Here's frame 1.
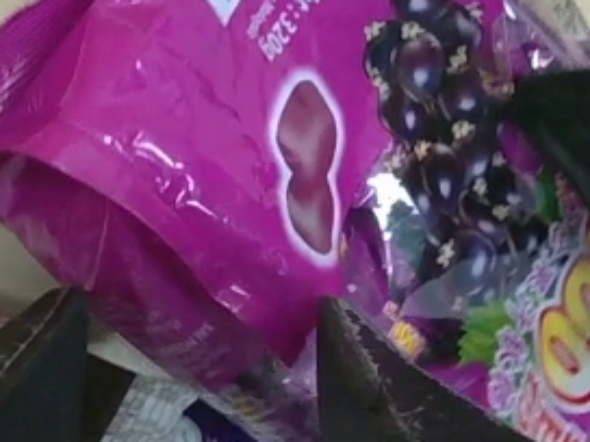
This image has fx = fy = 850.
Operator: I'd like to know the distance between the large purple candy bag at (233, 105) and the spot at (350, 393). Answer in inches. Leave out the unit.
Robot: 2.2
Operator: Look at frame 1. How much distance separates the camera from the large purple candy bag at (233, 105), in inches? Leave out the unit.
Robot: 5.5
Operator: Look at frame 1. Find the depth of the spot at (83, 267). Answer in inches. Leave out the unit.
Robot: 5.4
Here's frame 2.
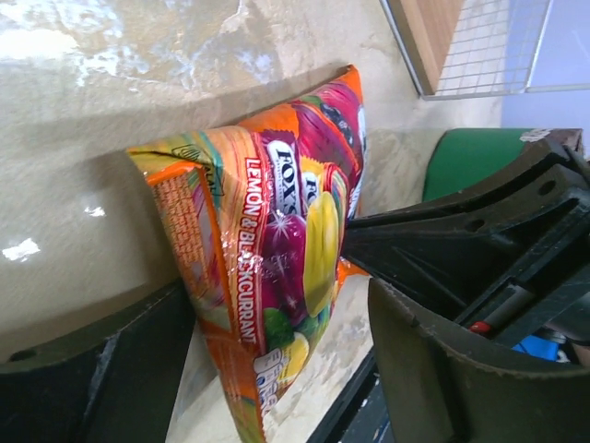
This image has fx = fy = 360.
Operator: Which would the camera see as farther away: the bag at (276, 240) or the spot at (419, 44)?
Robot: spot at (419, 44)
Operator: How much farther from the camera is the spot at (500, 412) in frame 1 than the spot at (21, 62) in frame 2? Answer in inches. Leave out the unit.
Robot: 3.2
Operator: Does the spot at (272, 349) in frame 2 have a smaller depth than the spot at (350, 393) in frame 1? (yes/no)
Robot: No.
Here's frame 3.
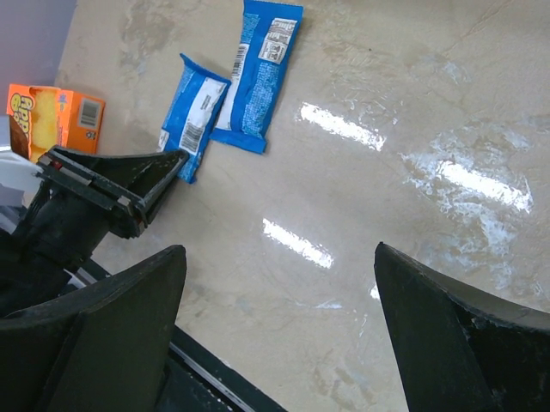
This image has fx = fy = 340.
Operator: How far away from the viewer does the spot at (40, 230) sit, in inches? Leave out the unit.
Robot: 10.7
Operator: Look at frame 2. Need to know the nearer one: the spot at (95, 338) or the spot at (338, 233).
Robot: spot at (95, 338)
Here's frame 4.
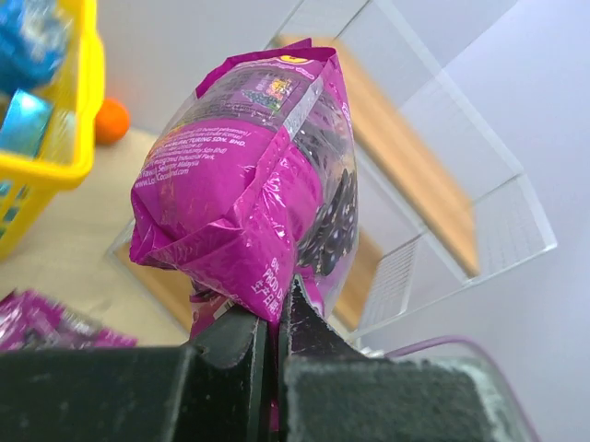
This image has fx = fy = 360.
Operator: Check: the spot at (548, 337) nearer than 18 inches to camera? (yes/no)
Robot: No.
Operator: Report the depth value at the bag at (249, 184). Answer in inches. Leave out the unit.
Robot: 3.7
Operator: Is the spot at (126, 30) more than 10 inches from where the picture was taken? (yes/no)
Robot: Yes.
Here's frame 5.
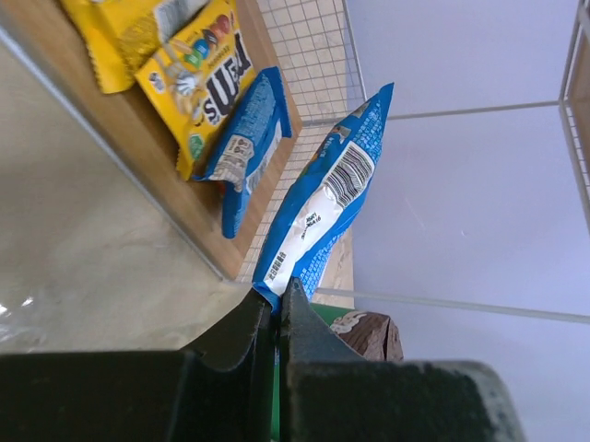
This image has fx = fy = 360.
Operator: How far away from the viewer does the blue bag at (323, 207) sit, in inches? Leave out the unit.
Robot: 5.5
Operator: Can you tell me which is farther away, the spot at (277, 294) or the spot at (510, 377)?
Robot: spot at (510, 377)
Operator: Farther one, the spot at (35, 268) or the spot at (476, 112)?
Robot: spot at (476, 112)
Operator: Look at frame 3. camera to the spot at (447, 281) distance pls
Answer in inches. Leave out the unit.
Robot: 3.9
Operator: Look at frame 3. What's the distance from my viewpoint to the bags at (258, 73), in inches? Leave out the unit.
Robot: 12.5
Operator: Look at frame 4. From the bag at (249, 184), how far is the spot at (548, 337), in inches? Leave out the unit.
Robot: 27.7
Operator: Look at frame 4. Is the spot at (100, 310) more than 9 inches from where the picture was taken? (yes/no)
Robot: Yes.
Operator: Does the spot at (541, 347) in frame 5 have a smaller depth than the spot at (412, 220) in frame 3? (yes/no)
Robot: No.
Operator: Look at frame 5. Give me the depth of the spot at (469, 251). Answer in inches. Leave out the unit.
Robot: 22.2
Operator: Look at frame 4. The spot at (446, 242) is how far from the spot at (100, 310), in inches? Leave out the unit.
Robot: 18.2
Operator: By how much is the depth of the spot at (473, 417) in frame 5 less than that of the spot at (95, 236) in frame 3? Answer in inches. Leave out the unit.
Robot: 10.7
